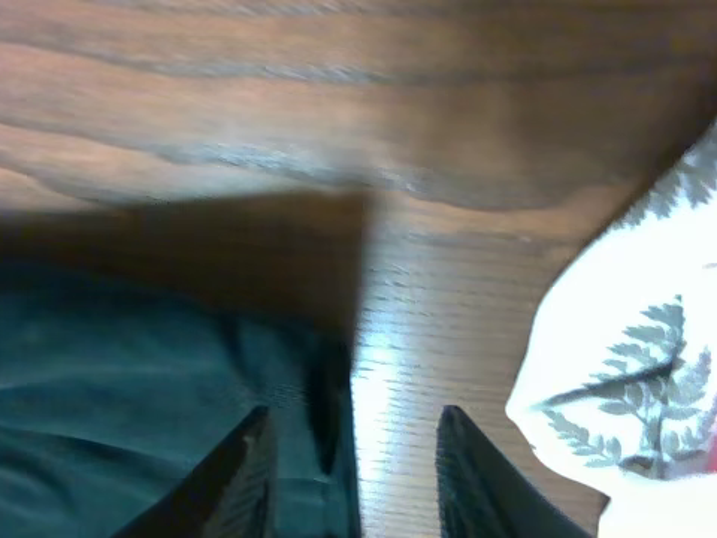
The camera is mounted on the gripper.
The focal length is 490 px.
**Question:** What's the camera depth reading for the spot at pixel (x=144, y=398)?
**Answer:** 18.2 cm

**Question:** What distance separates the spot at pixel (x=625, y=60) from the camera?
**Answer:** 13.0 cm

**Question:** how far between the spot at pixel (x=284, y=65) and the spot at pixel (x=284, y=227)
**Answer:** 5.0 cm

